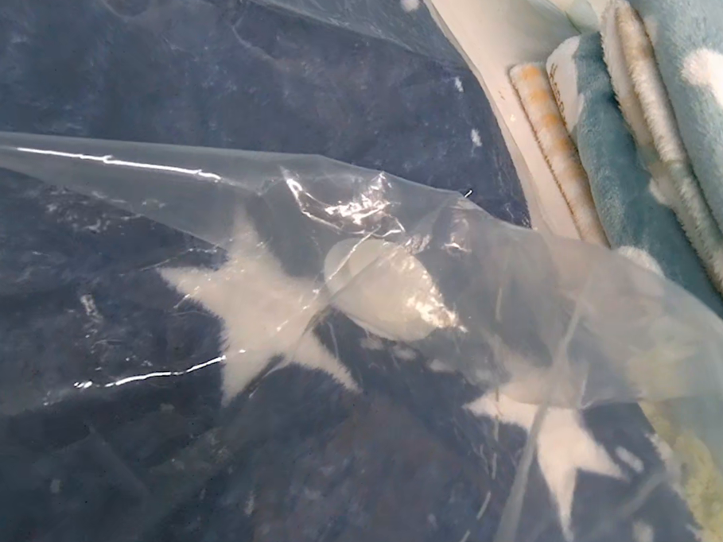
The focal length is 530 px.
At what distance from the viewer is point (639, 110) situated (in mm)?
318

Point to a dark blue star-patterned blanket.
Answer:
(111, 99)

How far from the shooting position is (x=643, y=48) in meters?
0.310

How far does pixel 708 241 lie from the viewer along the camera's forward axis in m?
0.282

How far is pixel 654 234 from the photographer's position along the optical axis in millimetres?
307

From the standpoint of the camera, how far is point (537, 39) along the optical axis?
17.79 inches

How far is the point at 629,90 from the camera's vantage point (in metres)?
0.323

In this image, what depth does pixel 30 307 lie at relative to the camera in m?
0.181

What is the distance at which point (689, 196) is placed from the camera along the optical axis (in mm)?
290
